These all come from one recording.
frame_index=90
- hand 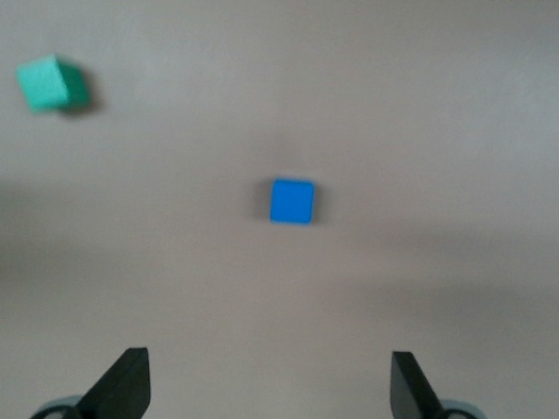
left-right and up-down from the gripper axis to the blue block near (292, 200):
right 0.1 inches, up 1.3 inches
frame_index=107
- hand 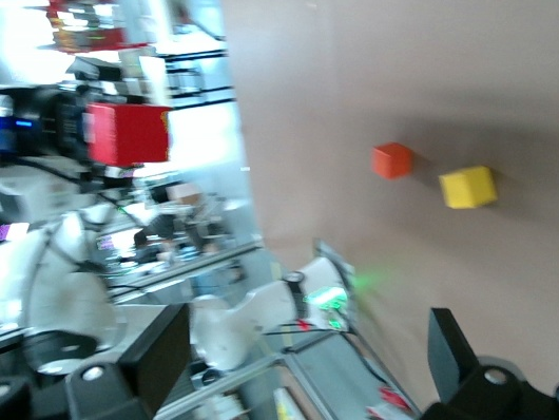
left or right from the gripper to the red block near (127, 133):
left
